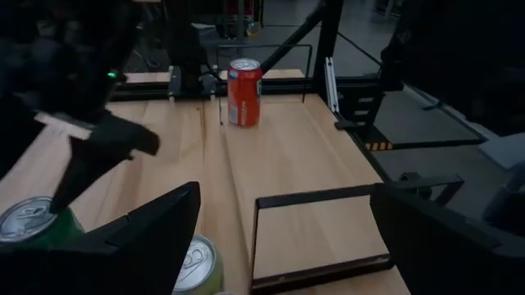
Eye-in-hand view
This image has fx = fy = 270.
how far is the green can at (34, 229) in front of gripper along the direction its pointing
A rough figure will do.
approx. 0.12 m

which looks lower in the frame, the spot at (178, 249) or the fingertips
the spot at (178, 249)

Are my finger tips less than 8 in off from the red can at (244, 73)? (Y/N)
N

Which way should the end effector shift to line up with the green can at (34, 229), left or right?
left

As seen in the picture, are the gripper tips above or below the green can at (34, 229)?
above

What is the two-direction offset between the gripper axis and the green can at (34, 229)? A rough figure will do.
left 0.23 m, down 0.10 m

